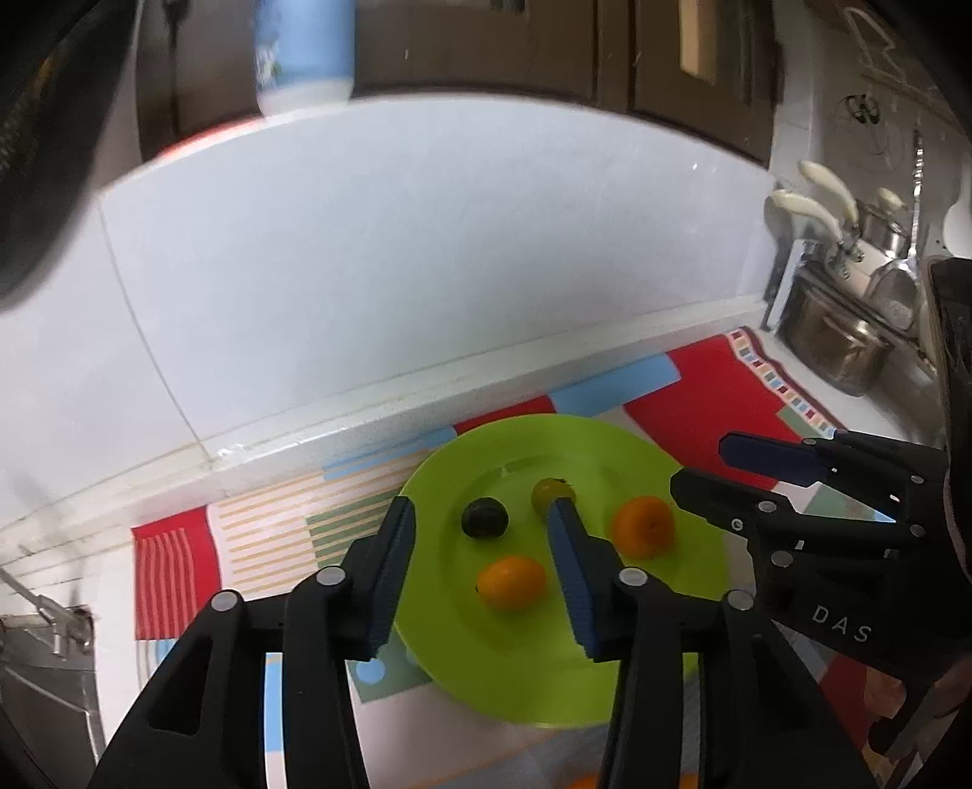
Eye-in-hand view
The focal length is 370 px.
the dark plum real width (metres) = 0.029
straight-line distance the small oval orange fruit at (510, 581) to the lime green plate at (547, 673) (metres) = 0.057
